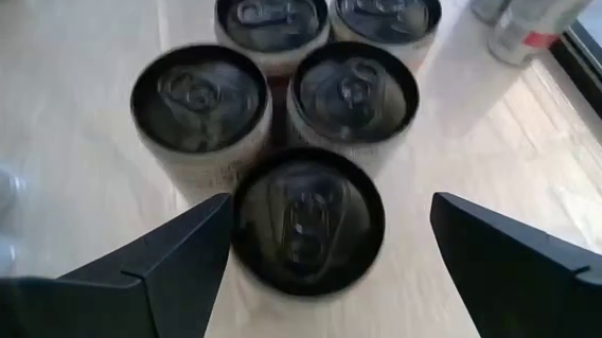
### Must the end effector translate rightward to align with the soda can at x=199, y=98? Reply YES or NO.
NO

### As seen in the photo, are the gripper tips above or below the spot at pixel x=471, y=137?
below

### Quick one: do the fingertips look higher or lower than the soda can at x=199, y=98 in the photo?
lower

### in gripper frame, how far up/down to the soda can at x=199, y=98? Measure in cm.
2.4 up

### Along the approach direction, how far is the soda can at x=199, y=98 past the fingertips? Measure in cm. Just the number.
4.9

